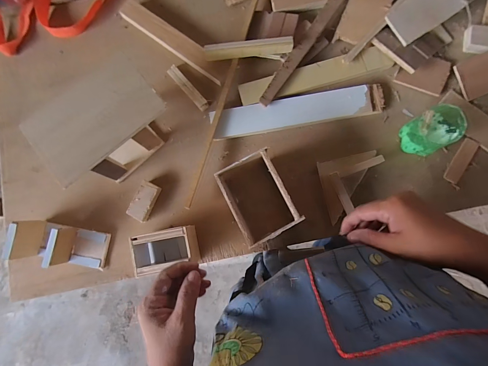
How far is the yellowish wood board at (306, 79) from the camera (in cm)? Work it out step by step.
Opposite edges: (240, 97), (387, 56)
True span ~ 25.2 cm
Apparent span = sqrt((387 - 240)**2 + (97 - 56)**2) = 153 px
Focal length ~ 270 px
Depth = focal length * true span / apparent span = 270 * 25.2 / 153 = 44.5 cm
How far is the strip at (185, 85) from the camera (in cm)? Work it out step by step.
Opposite edges: (170, 67), (207, 108)
True span ~ 9.6 cm
Apparent span = sqrt((207 - 170)**2 + (108 - 67)**2) = 55 px
Depth = focal length * true span / apparent span = 270 * 9.6 / 55 = 47.1 cm
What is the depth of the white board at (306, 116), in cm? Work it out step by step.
Opposite edges: (217, 125), (377, 97)
True span ~ 26.7 cm
Apparent span = sqrt((377 - 217)**2 + (125 - 97)**2) = 162 px
Depth = focal length * true span / apparent span = 270 * 26.7 / 162 = 44.5 cm
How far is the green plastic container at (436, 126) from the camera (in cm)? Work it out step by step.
Opposite edges: (400, 146), (465, 115)
True span ~ 10.6 cm
Apparent span = sqrt((465 - 400)**2 + (146 - 115)**2) = 72 px
Depth = focal length * true span / apparent span = 270 * 10.6 / 72 = 39.8 cm
